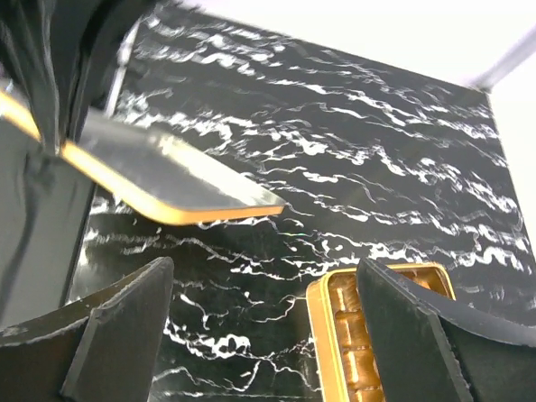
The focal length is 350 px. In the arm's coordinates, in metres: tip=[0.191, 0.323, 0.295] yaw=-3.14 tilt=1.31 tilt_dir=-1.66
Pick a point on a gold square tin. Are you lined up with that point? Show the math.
Gold square tin: at (353, 397)
Where the gripper would land if lowered vertically: (185, 337)
Gap right in the image ~ 0.184 m
Gap up in the image ~ -0.061 m
Image right, in the arm's axes = (cos(yaw), sin(yaw)) = (cos(-3.14), sin(-3.14)) = (-1.000, -0.002)
Image up, in the arm's axes = (-sin(yaw), cos(yaw)) = (0.002, -1.000)
Move = gap right * image right + gap up * image up = 0.184 * (-1.000, -0.002) + (-0.061) * (0.002, -1.000) = (-0.184, 0.061) m
Target = tip + move = (0.191, 0.323) + (-0.184, 0.061) = (0.007, 0.384) m
Distance to move = sqrt((-0.184)**2 + 0.061**2) = 0.194 m
Lined up (within 0.02 m)? 0.194 >= 0.02, so no
